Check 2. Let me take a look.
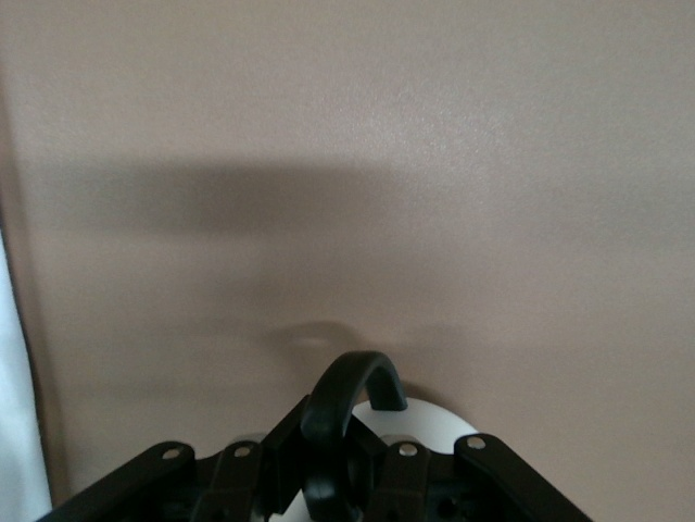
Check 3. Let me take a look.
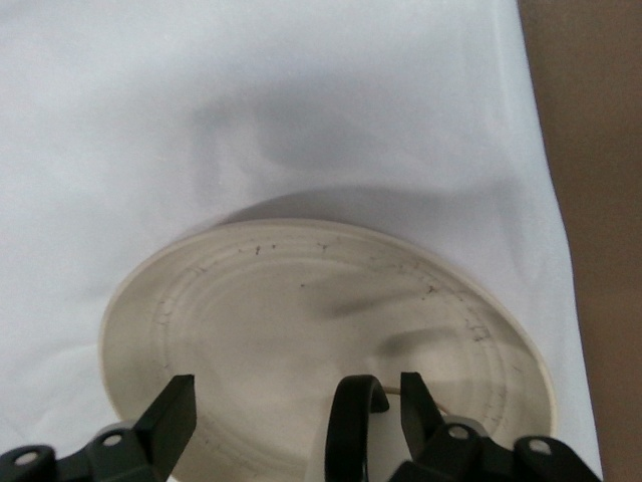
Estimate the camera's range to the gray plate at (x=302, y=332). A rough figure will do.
Approx. 207 millimetres
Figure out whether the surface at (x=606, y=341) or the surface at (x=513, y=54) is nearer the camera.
The surface at (x=513, y=54)
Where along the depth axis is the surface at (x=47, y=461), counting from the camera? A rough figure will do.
Approx. 99 millimetres
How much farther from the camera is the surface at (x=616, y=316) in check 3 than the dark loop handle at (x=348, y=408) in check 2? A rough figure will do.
58 millimetres
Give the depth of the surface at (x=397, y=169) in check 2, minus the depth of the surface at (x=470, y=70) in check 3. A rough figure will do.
45 millimetres
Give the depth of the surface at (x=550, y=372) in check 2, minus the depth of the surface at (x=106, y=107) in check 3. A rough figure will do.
33 millimetres
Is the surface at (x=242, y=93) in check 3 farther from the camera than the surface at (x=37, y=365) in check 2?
No
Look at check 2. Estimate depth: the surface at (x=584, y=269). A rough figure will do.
Approx. 197 millimetres
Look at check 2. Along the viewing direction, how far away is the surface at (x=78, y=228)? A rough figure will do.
Approx. 190 millimetres
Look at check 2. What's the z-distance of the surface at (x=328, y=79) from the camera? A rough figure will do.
Approx. 179 millimetres
